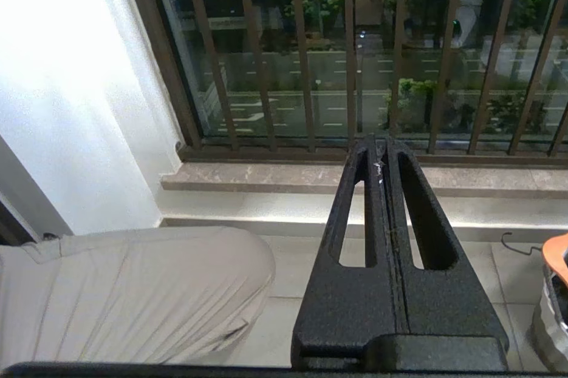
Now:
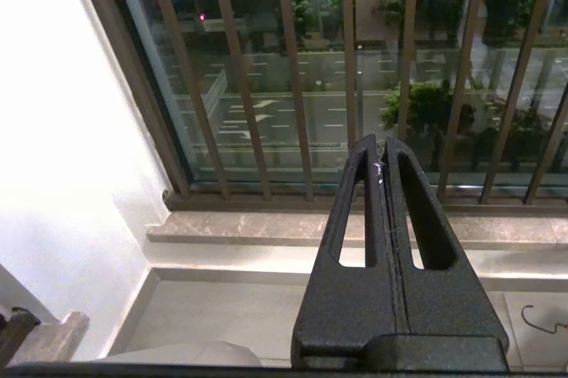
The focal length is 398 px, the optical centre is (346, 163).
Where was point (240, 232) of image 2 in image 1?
[247, 180]
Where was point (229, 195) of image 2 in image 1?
[238, 147]
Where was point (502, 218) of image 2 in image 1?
[487, 169]
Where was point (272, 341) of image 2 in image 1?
[276, 282]
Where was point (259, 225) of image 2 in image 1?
[265, 174]
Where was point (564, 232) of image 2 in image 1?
[544, 180]
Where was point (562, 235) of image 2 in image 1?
[542, 183]
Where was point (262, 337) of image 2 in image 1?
[266, 279]
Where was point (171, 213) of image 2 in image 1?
[183, 163]
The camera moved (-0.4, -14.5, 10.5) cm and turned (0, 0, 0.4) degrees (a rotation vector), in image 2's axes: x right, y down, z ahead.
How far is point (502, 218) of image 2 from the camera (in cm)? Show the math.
Match in image 1: (487, 169)
Lens distortion: small
Corrected for the turn = (487, 169) rotated by (0, 0, -0.4) degrees = (487, 168)
Shift in y = 168 - 218 = -50 px
Pixels from centre = 168 - 163 = 5 px
Depth = (focal length × move down - pixels from centre × move ahead) / shift = (398 × (-14.5) - 5 × 10.5) / (-50) = (-5771 - 52.5) / (-50) = -5823.5 / (-50) = 116.5 cm
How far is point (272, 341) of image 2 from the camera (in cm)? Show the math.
Match in image 1: (276, 282)
Lens distortion: small
Corrected for the turn = (276, 282) rotated by (0, 0, -0.4) degrees = (277, 282)
Shift in y = 282 - 341 = -59 px
Pixels from centre = 282 - 163 = 119 px
Depth = (focal length × move down - pixels from centre × move ahead) / shift = (398 × (-14.5) - 119 × 10.5) / (-59) = (-5771 - 1249.5) / (-59) = -7020.5 / (-59) = 119.0 cm
